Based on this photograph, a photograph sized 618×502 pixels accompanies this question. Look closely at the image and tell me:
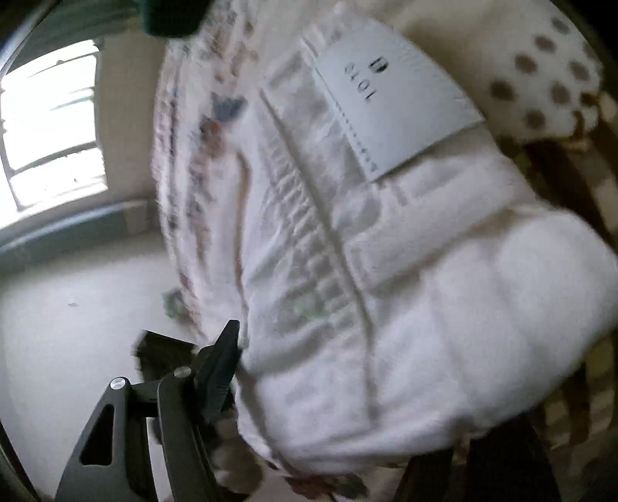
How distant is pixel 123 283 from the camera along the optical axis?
6.015ft

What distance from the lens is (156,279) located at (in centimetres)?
204.9

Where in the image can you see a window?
[50,127]

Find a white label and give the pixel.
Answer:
[394, 100]

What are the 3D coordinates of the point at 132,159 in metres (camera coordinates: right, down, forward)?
(-1.456, -0.848, 1.428)

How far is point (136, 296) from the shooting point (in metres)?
1.849

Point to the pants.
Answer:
(405, 289)

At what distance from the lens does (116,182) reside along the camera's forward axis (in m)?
1.489

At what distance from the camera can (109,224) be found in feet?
5.529

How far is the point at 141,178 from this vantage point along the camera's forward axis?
5.364ft

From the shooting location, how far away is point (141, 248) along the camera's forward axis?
6.979ft

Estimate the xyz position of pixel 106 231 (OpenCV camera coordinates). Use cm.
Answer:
(-192.8, -28.8, 165.1)

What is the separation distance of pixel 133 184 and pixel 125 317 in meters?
1.233

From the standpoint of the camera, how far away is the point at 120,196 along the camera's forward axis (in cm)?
162.1
